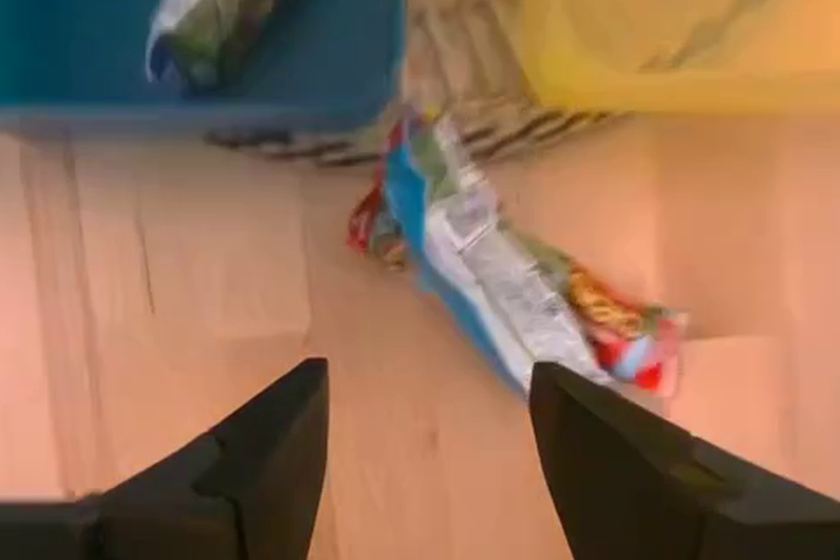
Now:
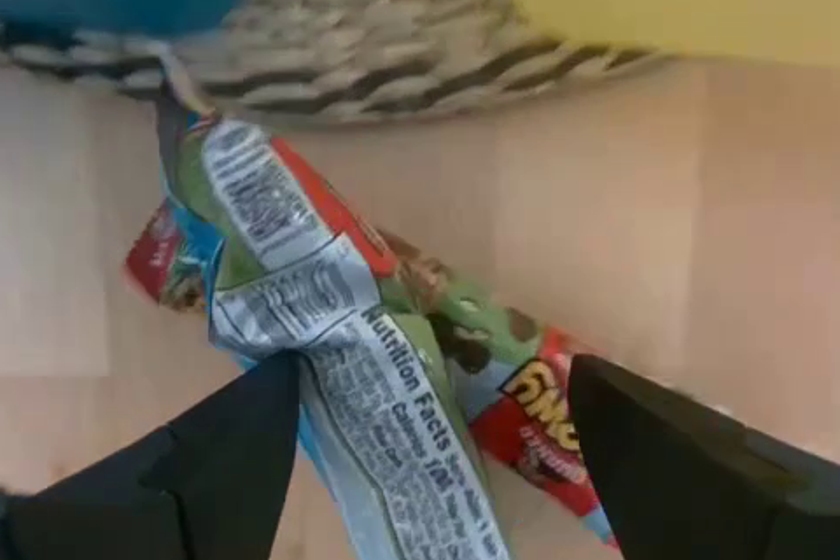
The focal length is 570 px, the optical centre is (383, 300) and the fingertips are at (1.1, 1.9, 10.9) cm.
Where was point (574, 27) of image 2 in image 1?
[570, 102]
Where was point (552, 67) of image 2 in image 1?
[559, 126]
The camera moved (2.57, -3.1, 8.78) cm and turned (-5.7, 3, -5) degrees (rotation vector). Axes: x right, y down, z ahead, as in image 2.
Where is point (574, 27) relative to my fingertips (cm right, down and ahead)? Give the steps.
Match in image 1: (570, 102)
Lens distortion: small
Without the rotation = (570, 102) rotated by (5.7, -3, 5) degrees = (563, 56)
Parallax in y = 56 - 27 = 29 px
Pixels from centre = 56 - 300 = -244 px
Depth = (focal length · move down - pixels from centre · move ahead) / parallax = (570 · (-3.1) - (-244) · 8.78) / 29 = (-1767 - (-2142.32)) / 29 = 375.32 / 29 = 12.9 cm
Right of the camera = (x - centre x) · depth / focal length = (574 - 383) · 12.9 / 570 = 4.3 cm
Down from the camera = (y - centre y) · depth / focal length = (27 - 300) · 12.9 / 570 = -6.2 cm
Offset = (right, down, depth) - fingertips = (4.3, -6.2, 12.9) - (1.1, 1.9, 10.9) = (3.2, -8.1, 2.0) cm
Is that point where the fingertips would close? no
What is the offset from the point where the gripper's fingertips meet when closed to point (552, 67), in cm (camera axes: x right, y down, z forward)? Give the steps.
Match in image 1: (559, 126)
Lens distortion: small, but the point shifts too little to triangulate reliably
Estimated depth ≈ 11.9 cm
Right of the camera = (x - centre x) · depth / focal length = (552 - 383) · 11.9 / 570 = 3.5 cm
Down from the camera = (y - centre y) · depth / focal length = (67 - 300) · 11.9 / 570 = -4.9 cm
Offset = (right, down, depth) - fingertips = (3.5, -4.9, 11.9) - (1.1, 1.9, 10.9) = (2.4, -6.8, 1.0) cm
Is that point where the fingertips would close? no
